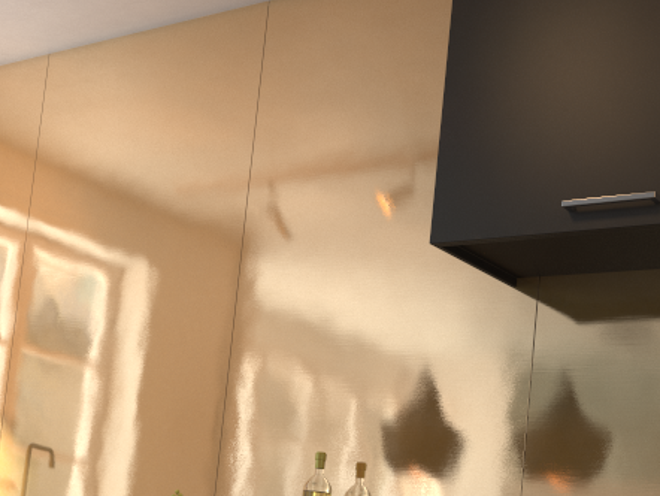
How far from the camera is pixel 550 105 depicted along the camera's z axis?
11.2ft

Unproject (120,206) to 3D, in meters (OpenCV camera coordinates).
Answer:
(-0.76, -0.15, 4.83)

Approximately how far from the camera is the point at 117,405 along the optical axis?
459 cm

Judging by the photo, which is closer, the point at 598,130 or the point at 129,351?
the point at 598,130

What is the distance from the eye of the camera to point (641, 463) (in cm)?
351

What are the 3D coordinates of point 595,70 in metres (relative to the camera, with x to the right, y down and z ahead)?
(0.63, -0.41, 3.36)

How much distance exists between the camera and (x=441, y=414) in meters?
3.87

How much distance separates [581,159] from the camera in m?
3.31

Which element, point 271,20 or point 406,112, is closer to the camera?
point 406,112

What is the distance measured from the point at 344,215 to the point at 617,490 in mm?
1258

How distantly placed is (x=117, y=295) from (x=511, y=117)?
1819 mm

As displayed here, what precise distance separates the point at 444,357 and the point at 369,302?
33 cm

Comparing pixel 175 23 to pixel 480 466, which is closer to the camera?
pixel 480 466

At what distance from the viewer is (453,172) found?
3.50 metres

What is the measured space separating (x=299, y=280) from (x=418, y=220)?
1.47 feet

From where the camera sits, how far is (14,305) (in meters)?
5.02

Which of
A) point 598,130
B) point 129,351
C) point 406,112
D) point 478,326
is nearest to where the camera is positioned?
point 598,130

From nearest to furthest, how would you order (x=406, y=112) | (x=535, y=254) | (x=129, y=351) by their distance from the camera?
(x=535, y=254) < (x=406, y=112) < (x=129, y=351)

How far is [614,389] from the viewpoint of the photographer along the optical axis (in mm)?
3610

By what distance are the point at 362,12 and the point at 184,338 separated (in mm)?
1205

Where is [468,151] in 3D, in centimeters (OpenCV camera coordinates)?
(35, -24, 350)

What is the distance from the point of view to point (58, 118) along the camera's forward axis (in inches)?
202

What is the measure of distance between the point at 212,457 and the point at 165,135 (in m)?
1.22
